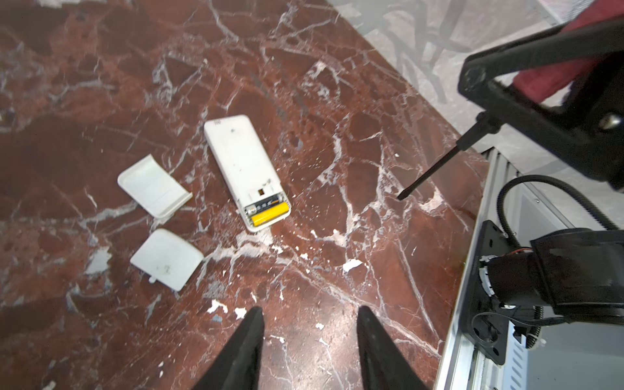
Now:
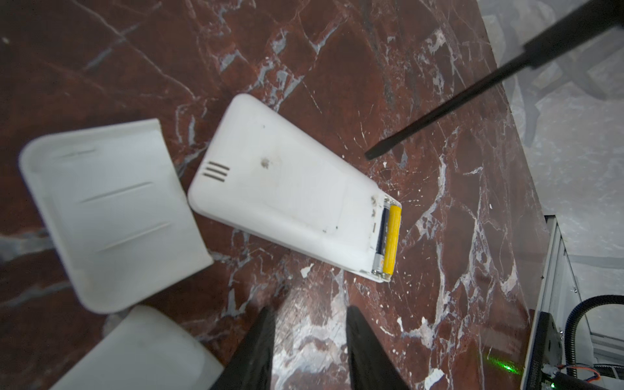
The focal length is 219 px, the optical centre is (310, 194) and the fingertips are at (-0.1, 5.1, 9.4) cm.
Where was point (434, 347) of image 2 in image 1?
[348, 247]
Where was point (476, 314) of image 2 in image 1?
[392, 226]
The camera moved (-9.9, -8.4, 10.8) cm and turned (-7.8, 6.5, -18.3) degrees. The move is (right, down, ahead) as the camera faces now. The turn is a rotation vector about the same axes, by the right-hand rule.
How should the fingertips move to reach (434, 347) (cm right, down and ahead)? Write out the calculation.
Same point in image 1: (348, 247)
Lens distortion: small
Corrected for the turn = (348, 247) rotated by (7.8, -6.5, 18.3) degrees = (309, 221)
Shift in y = 221 − 347 = -126 px
Pixels from centre = 221 − 194 = 27 px
Depth = (focal length × move down − pixels from centre × move ahead) ÷ shift = (219 × (-8.4) − 27 × 10.8) ÷ (-126) = (-1839.6 − 291.6) ÷ (-126) = -2131.2 ÷ (-126) = 16.9 cm
Right of the camera ≈ 9.5 cm
Down from the camera ≈ 11.1 cm
Offset = (right, down, depth) − fingertips = (9.5, 11.1, 16.9) − (-0.1, 5.1, 9.4) = (9.6, 6.0, 7.5) cm
Is that point where the fingertips would close? no
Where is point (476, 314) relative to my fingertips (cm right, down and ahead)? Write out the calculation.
Same point in image 1: (392, 226)
Lens distortion: small
Corrected for the turn = (392, 226) rotated by (7.8, -6.5, 18.3) degrees = (355, 215)
Shift in x = 355 − 476 = -121 px
Pixels from centre = 355 − 310 = 45 px
Depth = (focal length × move right − pixels from centre × move ahead) ÷ shift = (219 × (-9.9) − 45 × 10.8) ÷ (-121) = (-2168.1 − 486) ÷ (-121) = -2654.1 ÷ (-121) = 21.9 cm
Right of the camera ≈ 16.6 cm
Down from the camera ≈ 11.3 cm
Offset = (right, down, depth) − fingertips = (16.6, 11.3, 21.9) − (-0.1, 5.1, 9.4) = (16.7, 6.2, 12.5) cm
Is that point where the fingertips would close? no
